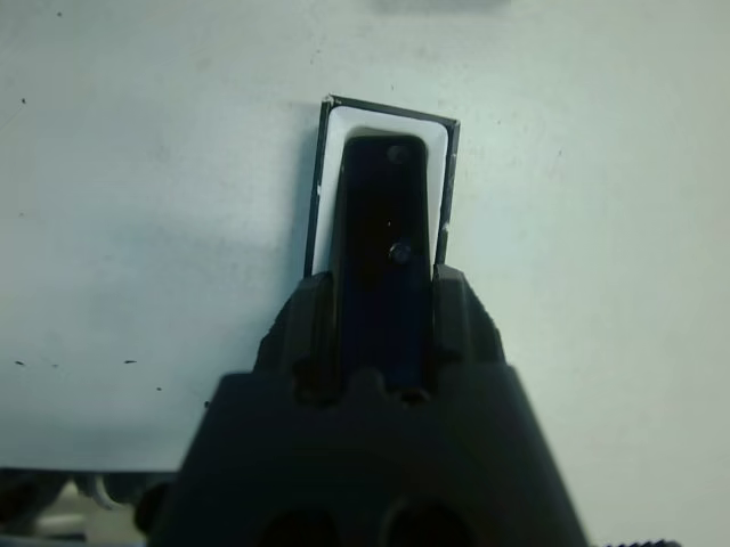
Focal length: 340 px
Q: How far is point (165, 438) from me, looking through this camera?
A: 5.3 in.
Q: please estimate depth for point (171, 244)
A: 5.2 in.
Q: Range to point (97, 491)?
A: 5.2 in.
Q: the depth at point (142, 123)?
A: 5.0 in.
